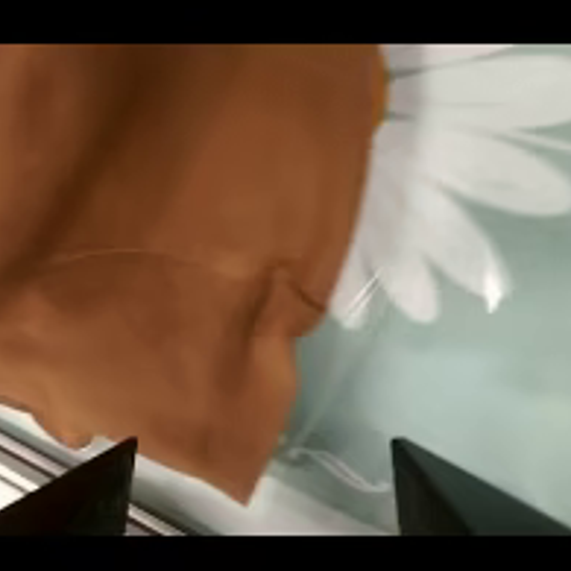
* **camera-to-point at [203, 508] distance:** 10.9 inches
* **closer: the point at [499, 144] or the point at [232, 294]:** the point at [499, 144]
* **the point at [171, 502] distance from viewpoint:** 11.4 inches
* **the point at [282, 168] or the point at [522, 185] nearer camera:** the point at [522, 185]
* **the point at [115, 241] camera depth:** 8.8 inches
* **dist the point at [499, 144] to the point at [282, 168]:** 2.2 inches
